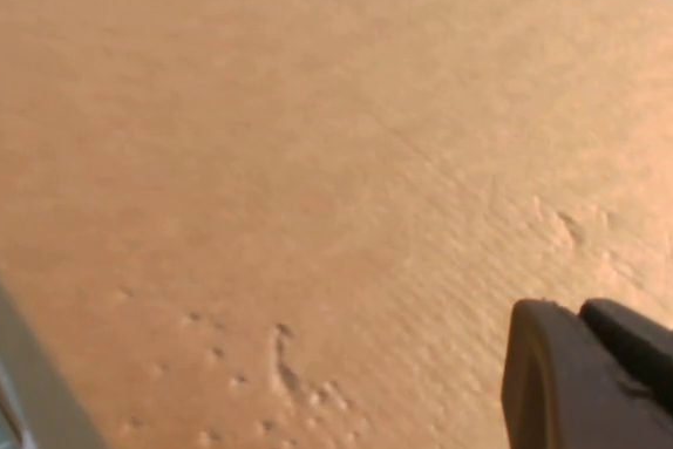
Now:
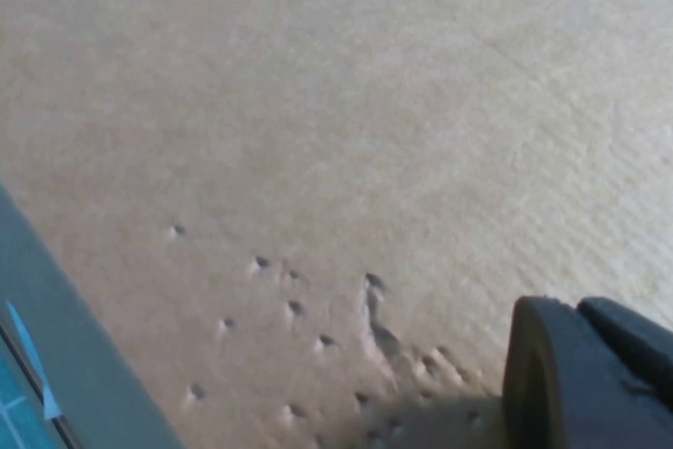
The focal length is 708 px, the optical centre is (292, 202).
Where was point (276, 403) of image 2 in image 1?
[195, 430]
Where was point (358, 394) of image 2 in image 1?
[262, 421]
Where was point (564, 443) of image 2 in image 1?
on the gripper
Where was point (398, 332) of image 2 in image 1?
[298, 370]
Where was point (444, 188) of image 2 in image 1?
[346, 253]
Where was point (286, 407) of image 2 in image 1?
[203, 432]
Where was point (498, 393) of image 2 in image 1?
[375, 416]
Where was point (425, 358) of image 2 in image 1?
[318, 390]
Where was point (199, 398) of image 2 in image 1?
[135, 427]
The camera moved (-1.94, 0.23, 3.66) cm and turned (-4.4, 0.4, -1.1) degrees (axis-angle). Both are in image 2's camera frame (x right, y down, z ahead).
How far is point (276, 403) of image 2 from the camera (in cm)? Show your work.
Same point in image 1: (195, 430)
Lens distortion: small
Corrected for the turn = (195, 430) rotated by (4.4, -0.4, 1.1) degrees = (188, 370)
Shift in x = 188 - 276 = -88 px
Pixels from centre = 188 - 292 = -104 px
Depth = (focal length × move right - pixels from centre × move ahead) / shift = (708 × (-1.94) - (-104) × 3.66) / (-88) = (-1373.52 - (-380.64)) / (-88) = -992.88 / (-88) = 11.3 cm
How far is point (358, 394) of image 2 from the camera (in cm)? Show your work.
Same point in image 1: (262, 421)
Lens distortion: small
Corrected for the turn = (262, 421) rotated by (4.4, -0.4, 1.1) degrees = (254, 362)
Shift in x = 254 - 358 = -104 px
Pixels from centre = 254 - 292 = -38 px
Depth = (focal length × move right - pixels from centre × move ahead) / shift = (708 × (-1.94) - (-38) × 3.66) / (-104) = (-1373.52 - (-139.08)) / (-104) = -1234.44 / (-104) = 11.9 cm
